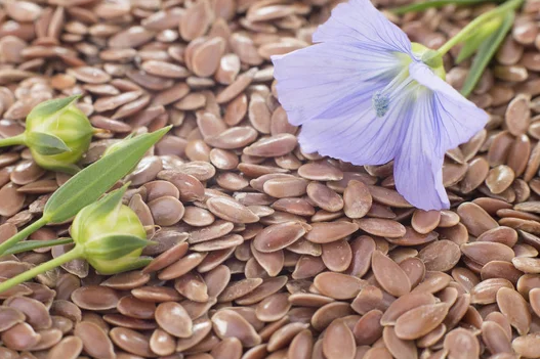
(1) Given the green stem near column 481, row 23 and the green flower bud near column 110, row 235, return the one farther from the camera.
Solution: green stem
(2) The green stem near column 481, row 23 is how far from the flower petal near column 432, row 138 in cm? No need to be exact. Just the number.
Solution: 2
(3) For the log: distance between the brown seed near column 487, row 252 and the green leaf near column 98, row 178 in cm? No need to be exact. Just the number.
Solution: 3
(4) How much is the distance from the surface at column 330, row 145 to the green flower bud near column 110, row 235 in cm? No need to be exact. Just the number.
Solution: 2
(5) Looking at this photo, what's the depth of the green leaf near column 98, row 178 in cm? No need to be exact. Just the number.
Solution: 9
